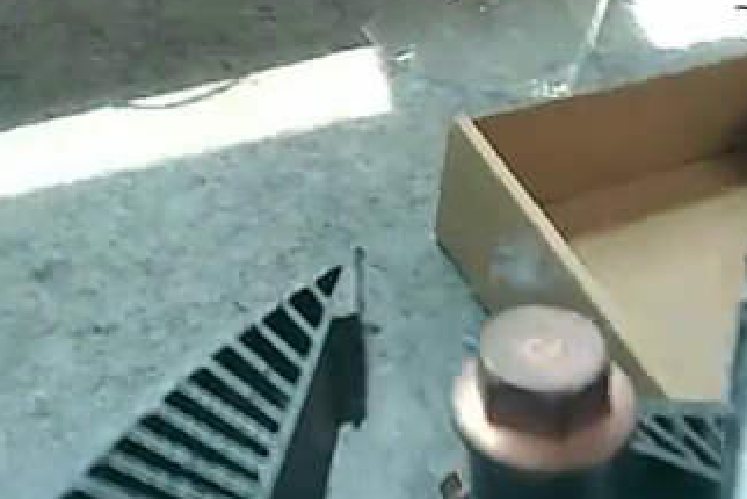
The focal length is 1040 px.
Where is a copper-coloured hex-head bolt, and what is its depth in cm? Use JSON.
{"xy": [546, 360], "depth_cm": 11.8}
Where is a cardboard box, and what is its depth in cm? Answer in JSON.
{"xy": [618, 207], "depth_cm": 38.3}
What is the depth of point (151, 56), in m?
0.432
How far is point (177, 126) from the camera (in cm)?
39.6
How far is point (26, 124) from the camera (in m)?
0.388
